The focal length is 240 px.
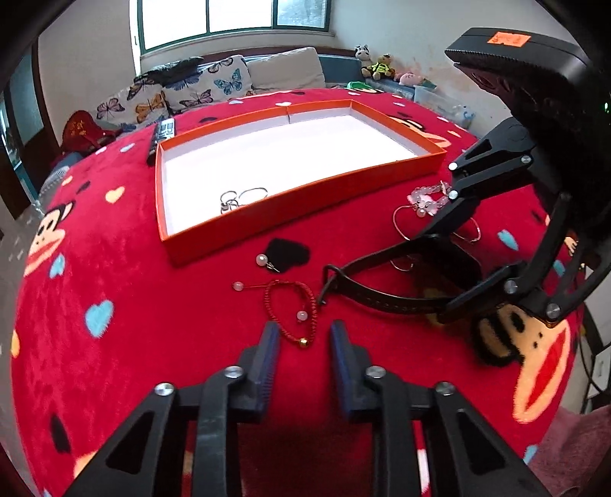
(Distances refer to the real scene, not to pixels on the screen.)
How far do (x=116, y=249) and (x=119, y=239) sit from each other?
0.041ft

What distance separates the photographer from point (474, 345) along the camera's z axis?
0.122 metres

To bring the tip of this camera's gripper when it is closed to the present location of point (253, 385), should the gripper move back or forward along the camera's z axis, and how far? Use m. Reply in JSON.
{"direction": "back", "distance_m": 0.054}

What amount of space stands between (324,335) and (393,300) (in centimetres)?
4.3

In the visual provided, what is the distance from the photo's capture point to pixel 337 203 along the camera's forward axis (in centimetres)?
19.3

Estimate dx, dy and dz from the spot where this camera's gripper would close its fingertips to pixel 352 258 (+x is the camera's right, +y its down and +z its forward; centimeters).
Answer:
(3.2, -4.0, 2.9)

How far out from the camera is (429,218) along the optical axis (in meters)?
0.190

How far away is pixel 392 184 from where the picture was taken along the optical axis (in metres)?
0.215

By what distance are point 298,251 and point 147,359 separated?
124 millimetres

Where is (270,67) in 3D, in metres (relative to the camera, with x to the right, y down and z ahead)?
(-0.252, -1.410, 1.215)

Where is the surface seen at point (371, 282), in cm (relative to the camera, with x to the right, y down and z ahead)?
(4.3, 1.1, 14.9)

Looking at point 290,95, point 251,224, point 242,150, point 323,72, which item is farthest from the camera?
point 323,72

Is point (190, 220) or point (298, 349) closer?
point (298, 349)

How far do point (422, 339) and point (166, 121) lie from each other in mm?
478

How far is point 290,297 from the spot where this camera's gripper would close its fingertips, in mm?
21

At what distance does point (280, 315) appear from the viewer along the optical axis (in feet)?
0.440

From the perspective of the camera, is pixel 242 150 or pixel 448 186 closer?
pixel 448 186

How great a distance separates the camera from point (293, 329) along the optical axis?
5.07 inches

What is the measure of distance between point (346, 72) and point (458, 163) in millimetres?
2137

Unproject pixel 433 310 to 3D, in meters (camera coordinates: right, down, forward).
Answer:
(0.076, 0.027, 0.125)

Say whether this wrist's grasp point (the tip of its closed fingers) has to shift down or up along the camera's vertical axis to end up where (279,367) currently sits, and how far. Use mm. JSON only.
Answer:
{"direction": "down", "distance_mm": 19}

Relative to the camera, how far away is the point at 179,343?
11.9cm

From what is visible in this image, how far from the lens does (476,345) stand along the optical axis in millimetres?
122

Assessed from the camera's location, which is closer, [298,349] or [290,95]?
[298,349]

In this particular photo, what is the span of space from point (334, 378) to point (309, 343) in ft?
0.078

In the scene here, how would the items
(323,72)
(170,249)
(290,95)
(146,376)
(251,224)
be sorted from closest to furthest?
(146,376) → (170,249) → (251,224) → (290,95) → (323,72)

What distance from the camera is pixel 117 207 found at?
0.191m
